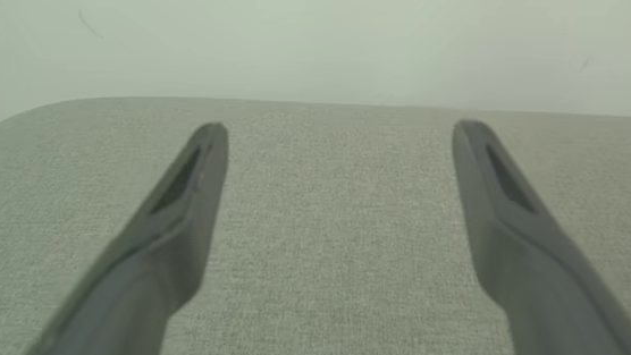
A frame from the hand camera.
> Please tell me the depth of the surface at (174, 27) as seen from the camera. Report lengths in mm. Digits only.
627
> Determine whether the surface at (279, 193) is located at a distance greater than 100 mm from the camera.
Yes
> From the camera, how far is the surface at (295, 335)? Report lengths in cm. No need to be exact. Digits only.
27
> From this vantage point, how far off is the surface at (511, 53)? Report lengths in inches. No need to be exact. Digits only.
24
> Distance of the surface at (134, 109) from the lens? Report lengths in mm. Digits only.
493
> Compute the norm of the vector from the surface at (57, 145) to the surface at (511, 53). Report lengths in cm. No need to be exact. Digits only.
48
